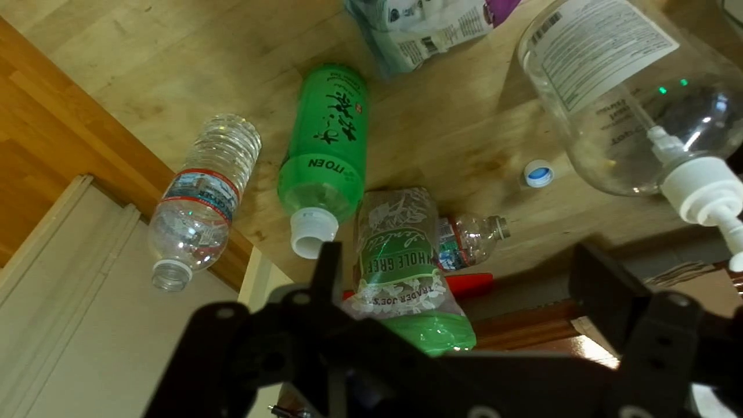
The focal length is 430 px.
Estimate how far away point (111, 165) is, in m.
1.672
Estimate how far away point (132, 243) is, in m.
1.812
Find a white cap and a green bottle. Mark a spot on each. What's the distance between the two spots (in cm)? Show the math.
White cap: at (313, 221), depth: about 26.7 cm
Green bottle: at (323, 169), depth: about 28.8 cm
Difference in the image plane: about 3.5 cm
Depth difference = 28.8 - 26.7 = 2.1 cm
Total distance = sqrt(difference in the image plane^2 + depth difference^2) = sqrt(3.5^2 + 2.1^2) = 4.1 cm
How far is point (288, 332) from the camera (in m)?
0.111
